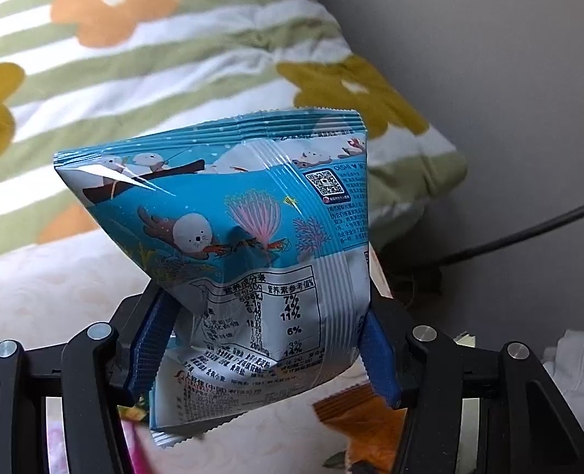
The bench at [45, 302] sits 21.4 centimeters from the camera.
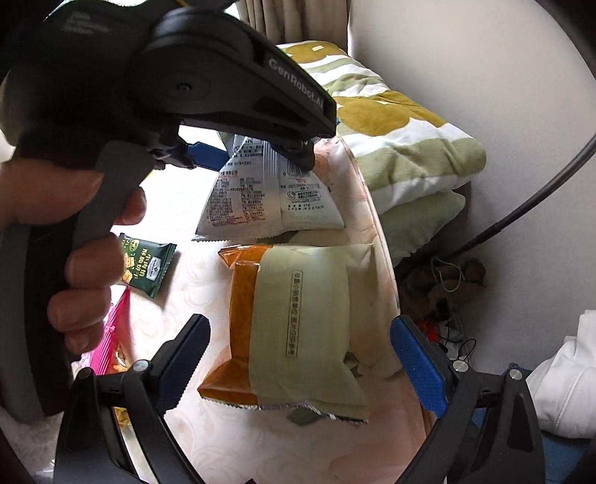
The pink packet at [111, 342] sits 13.7 centimeters from the camera.
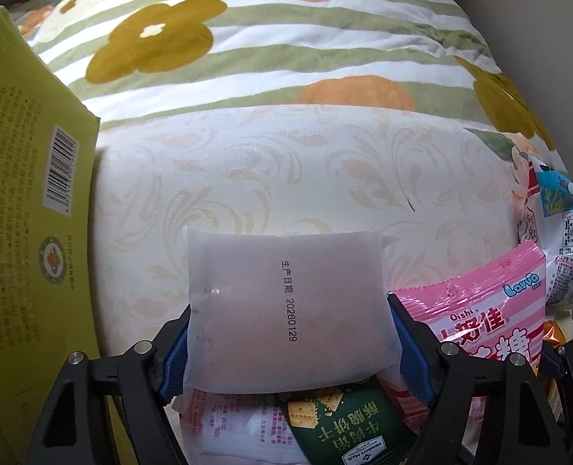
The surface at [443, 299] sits 11.2 centimeters from the camera.
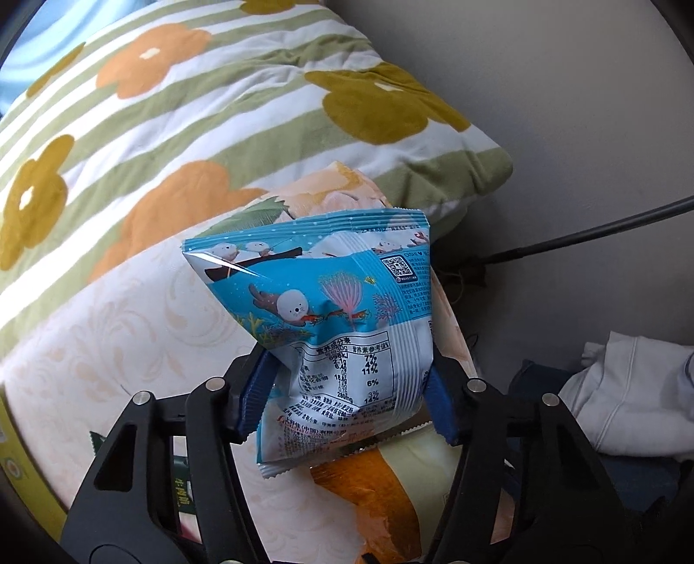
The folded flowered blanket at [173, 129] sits 33.7 centimeters from the camera.
